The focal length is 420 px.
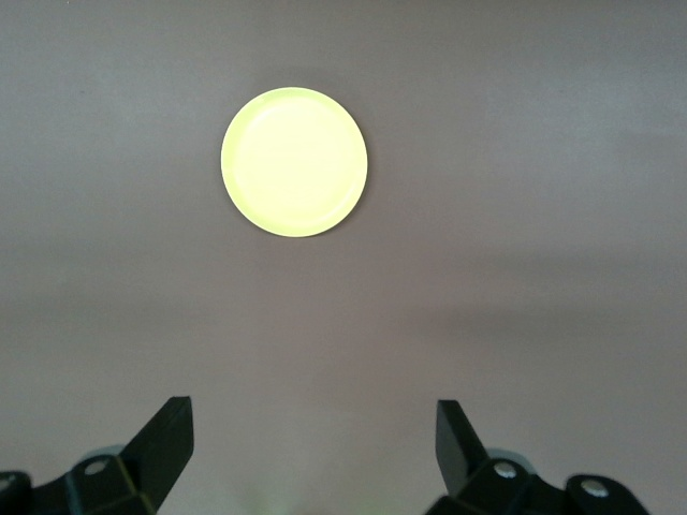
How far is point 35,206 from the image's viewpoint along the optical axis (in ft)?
1.837

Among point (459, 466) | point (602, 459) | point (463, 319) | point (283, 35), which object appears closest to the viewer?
point (459, 466)

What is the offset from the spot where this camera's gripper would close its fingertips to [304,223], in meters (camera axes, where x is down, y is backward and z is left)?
(-0.107, -0.390, 0.045)

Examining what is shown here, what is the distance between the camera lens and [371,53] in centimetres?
51.3

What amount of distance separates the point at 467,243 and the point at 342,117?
234 mm

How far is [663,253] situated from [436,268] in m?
0.312

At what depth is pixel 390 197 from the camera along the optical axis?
552 millimetres

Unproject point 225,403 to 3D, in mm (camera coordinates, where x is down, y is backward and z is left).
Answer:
(218, -622, 181)

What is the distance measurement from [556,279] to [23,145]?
74.0 cm

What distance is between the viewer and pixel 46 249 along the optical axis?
0.573 metres

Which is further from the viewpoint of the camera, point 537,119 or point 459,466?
point 537,119

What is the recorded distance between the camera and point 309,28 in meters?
0.508

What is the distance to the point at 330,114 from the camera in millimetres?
521

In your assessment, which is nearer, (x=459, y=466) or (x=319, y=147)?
(x=459, y=466)

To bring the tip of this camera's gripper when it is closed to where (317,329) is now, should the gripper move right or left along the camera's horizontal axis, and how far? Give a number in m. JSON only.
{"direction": "left", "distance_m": 0.031}

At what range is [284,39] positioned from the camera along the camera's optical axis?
0.511 metres

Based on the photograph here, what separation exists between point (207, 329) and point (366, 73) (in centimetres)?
41.0

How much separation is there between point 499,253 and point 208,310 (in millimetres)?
413

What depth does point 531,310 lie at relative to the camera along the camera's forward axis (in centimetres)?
58.3

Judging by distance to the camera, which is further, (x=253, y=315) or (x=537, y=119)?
(x=253, y=315)

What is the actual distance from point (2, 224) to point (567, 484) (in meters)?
0.710

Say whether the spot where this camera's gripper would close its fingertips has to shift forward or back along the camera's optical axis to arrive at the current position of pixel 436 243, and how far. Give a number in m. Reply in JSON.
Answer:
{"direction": "forward", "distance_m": 0.400}

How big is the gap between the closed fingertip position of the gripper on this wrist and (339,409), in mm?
487

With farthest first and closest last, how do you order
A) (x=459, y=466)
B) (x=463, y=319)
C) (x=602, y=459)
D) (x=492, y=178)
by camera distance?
(x=602, y=459) → (x=463, y=319) → (x=492, y=178) → (x=459, y=466)

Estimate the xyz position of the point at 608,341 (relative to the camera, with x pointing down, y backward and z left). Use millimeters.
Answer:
(119, -592, -376)

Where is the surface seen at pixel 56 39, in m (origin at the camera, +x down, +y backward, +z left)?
(-0.275, -0.514, 0.361)

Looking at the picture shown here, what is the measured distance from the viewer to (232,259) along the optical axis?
22.56 inches
